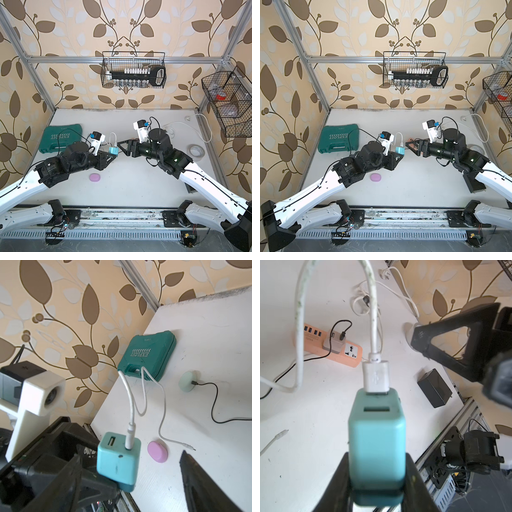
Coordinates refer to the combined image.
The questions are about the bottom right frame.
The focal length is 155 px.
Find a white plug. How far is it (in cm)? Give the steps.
Position in the image: (376, 376)
Edge pixels: (363, 377), (389, 376)
Size in the image = √((389 - 363)² + (377 - 376)²) = 26 px
Actual size ≈ 1.5 cm
Depth = focal length · actual size / size in the image = 155 · 1.5 / 26 = 8.9 cm
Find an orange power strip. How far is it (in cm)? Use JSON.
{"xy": [313, 342], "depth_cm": 34.8}
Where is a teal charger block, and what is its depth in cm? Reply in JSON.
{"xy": [377, 438], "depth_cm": 7.1}
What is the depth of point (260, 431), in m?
0.268
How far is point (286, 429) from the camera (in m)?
0.288
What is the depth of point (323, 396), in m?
0.345
